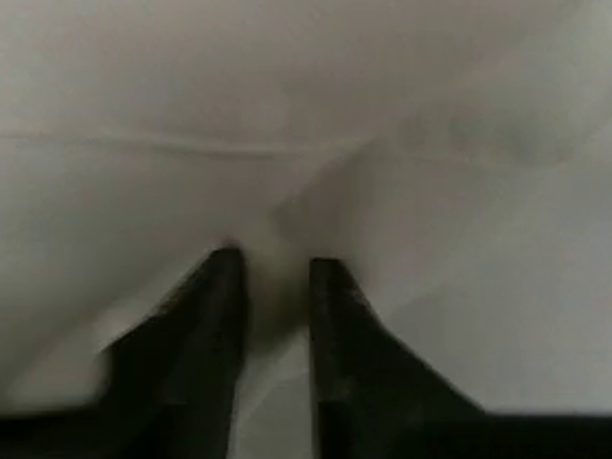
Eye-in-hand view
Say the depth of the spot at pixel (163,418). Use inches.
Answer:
~3 inches.
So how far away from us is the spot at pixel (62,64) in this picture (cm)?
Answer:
~16 centimeters.
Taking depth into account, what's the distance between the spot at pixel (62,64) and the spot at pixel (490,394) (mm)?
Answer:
~104 millimeters.
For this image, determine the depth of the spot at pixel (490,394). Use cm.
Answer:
~17 centimeters.
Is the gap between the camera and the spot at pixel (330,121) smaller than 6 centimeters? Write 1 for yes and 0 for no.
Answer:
0
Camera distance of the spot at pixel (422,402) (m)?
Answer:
~0.09 meters.
